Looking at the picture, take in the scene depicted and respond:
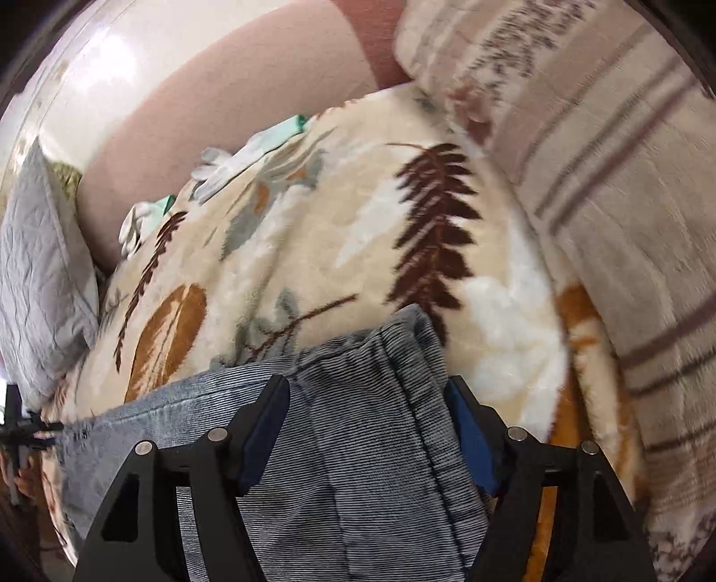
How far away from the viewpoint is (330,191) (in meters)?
0.193

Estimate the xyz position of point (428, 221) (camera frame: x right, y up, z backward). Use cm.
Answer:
(3.8, 5.0, -15.4)

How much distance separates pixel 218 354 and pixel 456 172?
0.653ft

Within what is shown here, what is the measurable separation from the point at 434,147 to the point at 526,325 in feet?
0.496

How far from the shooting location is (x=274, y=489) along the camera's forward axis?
0.110 meters

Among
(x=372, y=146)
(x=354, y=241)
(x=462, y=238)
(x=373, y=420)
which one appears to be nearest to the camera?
(x=373, y=420)

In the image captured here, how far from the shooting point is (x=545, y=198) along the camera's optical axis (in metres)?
0.102

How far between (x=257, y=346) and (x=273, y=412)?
72 millimetres

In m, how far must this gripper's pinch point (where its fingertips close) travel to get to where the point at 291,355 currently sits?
0.043

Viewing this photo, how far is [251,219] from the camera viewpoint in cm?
21.5

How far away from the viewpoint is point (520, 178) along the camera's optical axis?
116 millimetres

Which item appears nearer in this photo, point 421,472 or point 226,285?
point 421,472

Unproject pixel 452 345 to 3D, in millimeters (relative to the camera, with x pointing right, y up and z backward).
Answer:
(40, -17, -119)

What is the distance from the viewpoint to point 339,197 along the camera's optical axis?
0.187 m

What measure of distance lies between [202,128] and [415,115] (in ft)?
0.958

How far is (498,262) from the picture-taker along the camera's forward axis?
0.127m

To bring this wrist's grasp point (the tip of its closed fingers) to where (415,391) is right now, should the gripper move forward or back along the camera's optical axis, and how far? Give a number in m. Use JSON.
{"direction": "back", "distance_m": 0.022}

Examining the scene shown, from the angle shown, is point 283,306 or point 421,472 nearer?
point 421,472

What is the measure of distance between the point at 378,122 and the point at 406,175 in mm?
98

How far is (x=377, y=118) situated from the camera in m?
0.228

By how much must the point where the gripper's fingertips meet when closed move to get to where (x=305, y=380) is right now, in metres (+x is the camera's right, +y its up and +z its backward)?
(-0.029, 0.001, 0.000)

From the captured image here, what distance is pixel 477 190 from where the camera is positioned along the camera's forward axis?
0.495 ft

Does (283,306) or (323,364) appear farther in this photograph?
(283,306)

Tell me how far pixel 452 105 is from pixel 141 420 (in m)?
0.341

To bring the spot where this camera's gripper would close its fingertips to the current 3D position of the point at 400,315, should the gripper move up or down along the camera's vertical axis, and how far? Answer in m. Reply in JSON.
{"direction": "up", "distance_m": 0.033}

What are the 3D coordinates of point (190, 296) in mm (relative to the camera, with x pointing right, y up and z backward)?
(-146, 9, -202)

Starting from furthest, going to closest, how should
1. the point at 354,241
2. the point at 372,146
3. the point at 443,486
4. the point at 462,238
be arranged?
the point at 372,146
the point at 354,241
the point at 462,238
the point at 443,486
